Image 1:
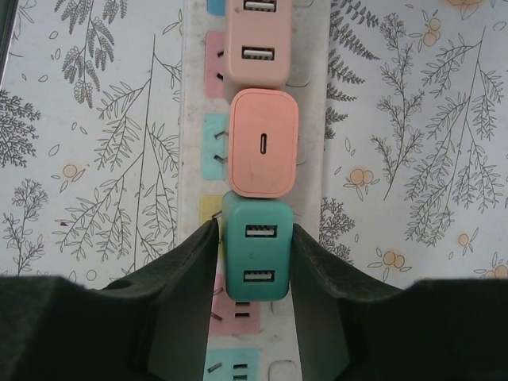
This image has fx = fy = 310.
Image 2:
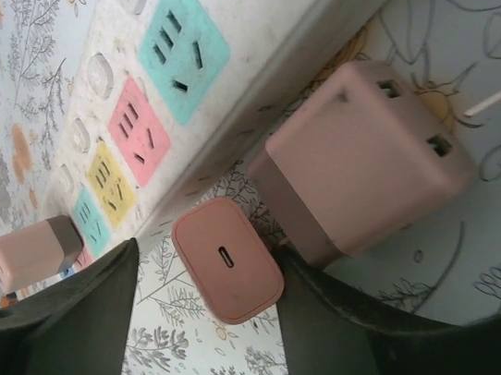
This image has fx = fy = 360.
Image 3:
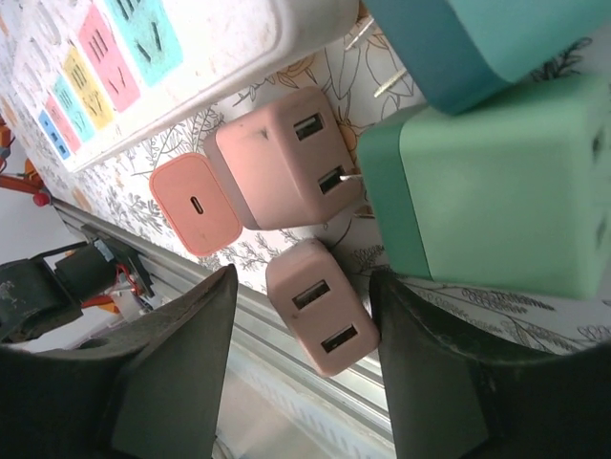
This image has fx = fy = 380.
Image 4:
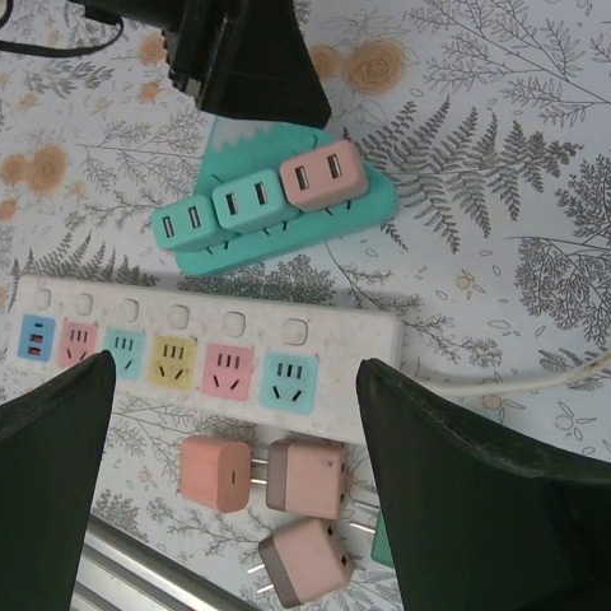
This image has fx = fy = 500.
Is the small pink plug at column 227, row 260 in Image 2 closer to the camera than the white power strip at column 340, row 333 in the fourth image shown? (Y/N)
Y
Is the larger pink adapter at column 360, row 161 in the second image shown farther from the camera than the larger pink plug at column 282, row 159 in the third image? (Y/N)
N
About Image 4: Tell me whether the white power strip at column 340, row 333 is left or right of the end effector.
right
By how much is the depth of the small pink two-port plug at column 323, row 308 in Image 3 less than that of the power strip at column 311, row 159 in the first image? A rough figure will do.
4 cm
